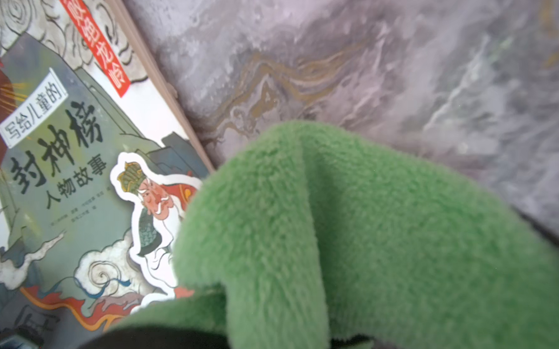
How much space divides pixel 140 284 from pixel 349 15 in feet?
0.536

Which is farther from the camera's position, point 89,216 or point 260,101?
point 89,216

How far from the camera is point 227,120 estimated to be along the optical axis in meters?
0.095

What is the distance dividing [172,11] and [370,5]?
79mm

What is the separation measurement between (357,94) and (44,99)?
0.538 feet

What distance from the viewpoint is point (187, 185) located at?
0.108m

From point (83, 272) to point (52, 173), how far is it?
59 mm

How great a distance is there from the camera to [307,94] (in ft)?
0.256

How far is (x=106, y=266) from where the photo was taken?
0.126 m

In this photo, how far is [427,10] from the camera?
0.059 meters

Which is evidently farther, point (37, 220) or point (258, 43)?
point (37, 220)

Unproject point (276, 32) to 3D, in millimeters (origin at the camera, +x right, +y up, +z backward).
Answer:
(-1, 47, -76)

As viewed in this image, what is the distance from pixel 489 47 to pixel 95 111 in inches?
6.36

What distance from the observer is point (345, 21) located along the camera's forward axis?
6.7 centimetres

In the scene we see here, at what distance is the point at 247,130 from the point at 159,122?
0.049 meters

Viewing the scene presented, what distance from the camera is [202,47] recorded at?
0.089 meters

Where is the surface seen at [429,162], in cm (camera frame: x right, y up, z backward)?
(4.8, 0.4, -7.0)

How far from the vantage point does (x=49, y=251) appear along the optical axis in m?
0.131

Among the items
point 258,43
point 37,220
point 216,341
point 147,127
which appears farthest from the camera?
point 37,220

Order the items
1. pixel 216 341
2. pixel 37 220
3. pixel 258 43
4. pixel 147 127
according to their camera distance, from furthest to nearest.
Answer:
pixel 37 220 > pixel 147 127 > pixel 258 43 > pixel 216 341

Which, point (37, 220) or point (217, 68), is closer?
point (217, 68)

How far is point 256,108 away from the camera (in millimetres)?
88

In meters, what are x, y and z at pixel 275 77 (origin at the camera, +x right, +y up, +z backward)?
(-0.002, 0.034, -0.081)
